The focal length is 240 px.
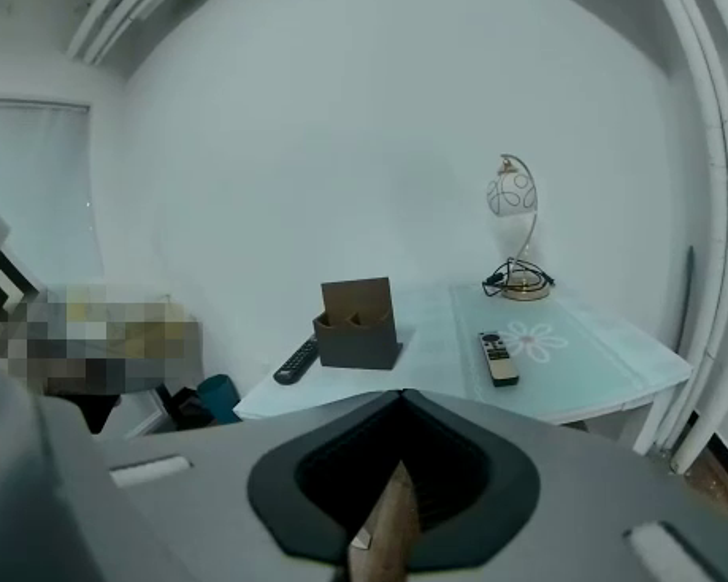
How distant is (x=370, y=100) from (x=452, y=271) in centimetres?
70.3

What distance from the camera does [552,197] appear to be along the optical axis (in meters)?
0.628

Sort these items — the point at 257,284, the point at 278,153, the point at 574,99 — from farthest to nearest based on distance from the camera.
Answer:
the point at 257,284
the point at 278,153
the point at 574,99

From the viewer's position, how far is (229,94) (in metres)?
0.885

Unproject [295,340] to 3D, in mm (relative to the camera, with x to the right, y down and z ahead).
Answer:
(-335, 239, 1170)

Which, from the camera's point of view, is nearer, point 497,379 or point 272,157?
point 497,379

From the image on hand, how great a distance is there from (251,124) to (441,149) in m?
0.827

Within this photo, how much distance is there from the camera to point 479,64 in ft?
1.843

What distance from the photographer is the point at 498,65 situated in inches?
21.29

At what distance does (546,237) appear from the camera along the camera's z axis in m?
0.676

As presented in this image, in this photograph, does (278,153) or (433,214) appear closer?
(433,214)

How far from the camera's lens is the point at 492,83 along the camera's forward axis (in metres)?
0.572

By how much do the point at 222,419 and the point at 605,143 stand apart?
2.475 meters

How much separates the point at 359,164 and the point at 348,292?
1.824ft

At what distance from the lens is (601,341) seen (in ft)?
1.034

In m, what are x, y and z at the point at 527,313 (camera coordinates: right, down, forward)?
(0.401, 0.061, 0.508)

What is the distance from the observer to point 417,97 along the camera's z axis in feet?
2.206

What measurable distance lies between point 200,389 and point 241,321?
0.720 metres

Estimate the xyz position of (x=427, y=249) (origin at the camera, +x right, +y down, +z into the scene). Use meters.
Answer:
(0.226, -0.149, 0.831)

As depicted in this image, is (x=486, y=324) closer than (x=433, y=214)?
Yes

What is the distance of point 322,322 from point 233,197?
0.879 m

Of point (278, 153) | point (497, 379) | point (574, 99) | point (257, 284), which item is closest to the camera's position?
point (497, 379)

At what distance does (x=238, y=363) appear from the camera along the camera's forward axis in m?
1.390
